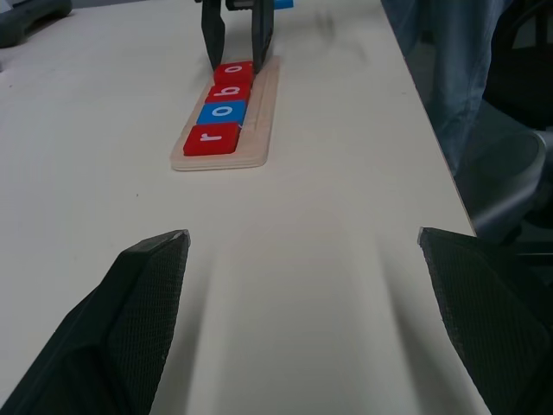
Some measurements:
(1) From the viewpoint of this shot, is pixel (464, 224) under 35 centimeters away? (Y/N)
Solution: Y
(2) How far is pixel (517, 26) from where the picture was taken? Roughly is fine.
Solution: 93 centimeters from the camera.
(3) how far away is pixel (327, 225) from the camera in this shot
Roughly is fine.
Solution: Roughly 15 centimeters from the viewpoint.
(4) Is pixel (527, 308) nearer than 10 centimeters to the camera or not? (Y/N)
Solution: Y
